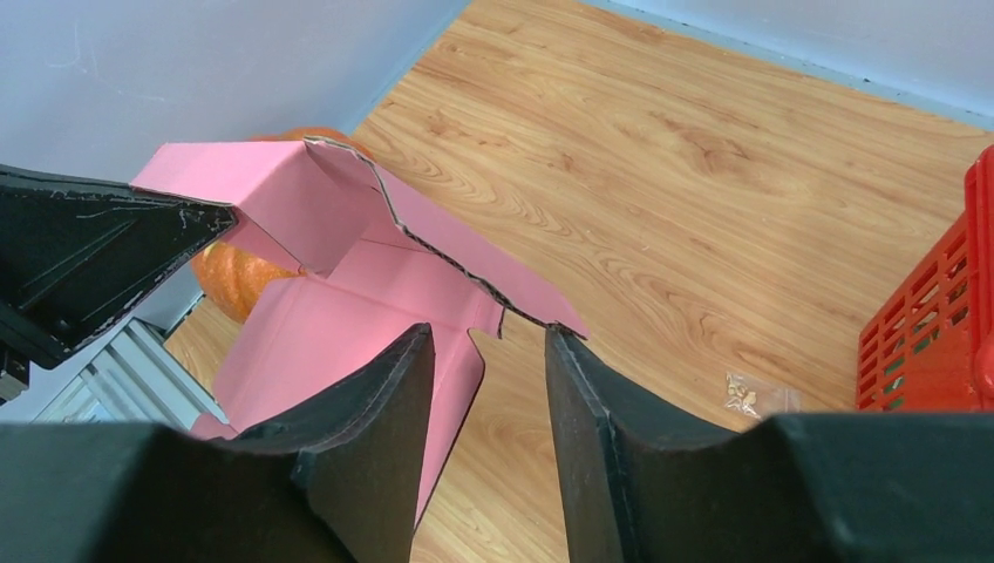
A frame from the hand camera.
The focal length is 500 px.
Question: Toward which side of the frame must the red basket at 926,345 be moved to get to the orange pumpkin at 232,272? Say left or right.
Answer: Left.

Question: Versus the paper box at 402,269, is the red basket at 926,345 closer or farther in camera depth?
Answer: Farther.

Question: Where is the red basket at 926,345 relative to the paper box at 402,269 in the image, left or right?
Answer: Right.

Question: Would getting the orange pumpkin at 232,272 to the red basket at 926,345 involve moving it closer to the camera or farther from the camera?
Answer: Closer.

